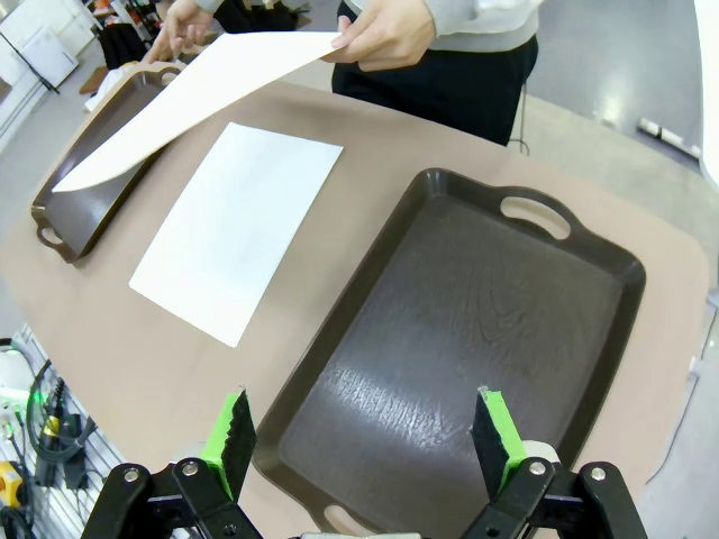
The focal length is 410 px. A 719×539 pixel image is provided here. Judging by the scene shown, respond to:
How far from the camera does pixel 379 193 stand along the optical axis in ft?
1.605

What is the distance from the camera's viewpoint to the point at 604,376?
0.343m

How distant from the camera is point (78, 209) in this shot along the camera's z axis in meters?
0.612

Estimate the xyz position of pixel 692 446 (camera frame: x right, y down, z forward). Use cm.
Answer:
(117.2, 58.1, 99.4)

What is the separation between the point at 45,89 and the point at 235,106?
411.4 cm

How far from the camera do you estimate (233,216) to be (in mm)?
523

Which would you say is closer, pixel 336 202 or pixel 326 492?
pixel 326 492

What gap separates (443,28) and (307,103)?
262 mm

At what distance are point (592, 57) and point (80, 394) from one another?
243.7 centimetres

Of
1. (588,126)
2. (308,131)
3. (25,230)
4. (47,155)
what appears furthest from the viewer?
(47,155)

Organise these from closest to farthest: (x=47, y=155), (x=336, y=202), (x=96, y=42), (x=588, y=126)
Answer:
(x=336, y=202), (x=588, y=126), (x=47, y=155), (x=96, y=42)

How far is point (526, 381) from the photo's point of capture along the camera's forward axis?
0.373m

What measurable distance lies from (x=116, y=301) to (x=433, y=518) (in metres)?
0.507

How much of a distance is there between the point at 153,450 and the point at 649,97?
234.1 centimetres

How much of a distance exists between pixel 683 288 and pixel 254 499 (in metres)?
0.550

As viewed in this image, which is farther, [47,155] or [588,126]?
[47,155]

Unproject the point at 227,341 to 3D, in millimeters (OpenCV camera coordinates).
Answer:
(-160, 71, 459)

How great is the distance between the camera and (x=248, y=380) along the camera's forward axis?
438mm

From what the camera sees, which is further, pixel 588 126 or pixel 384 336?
pixel 588 126

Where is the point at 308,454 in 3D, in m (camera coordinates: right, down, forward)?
(-0.056, 0.178, 0.391)

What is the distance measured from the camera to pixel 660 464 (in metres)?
1.014

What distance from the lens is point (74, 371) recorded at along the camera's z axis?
495 mm

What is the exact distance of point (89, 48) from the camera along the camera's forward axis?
3013 mm
